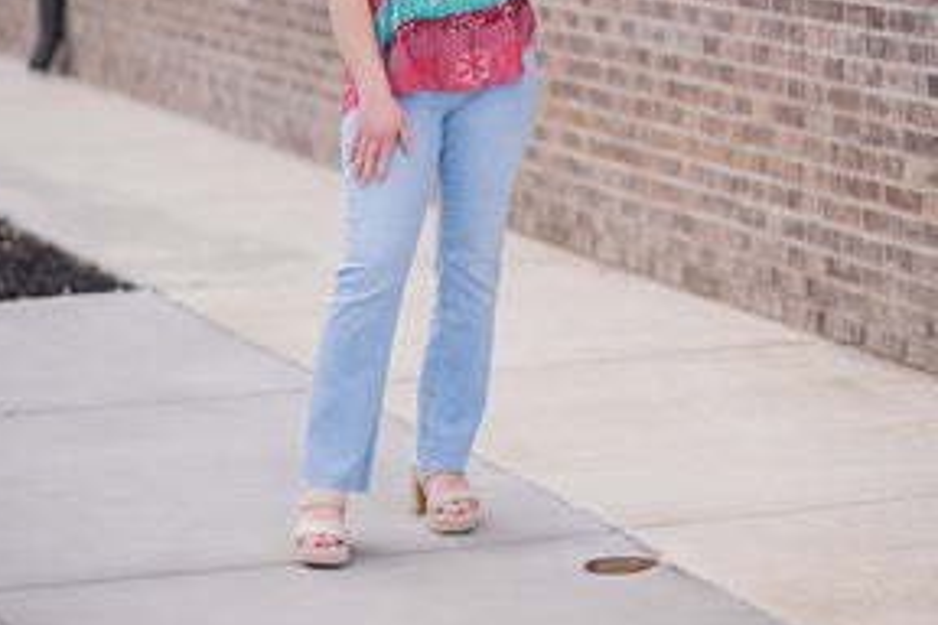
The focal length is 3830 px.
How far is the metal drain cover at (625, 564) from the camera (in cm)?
715.5
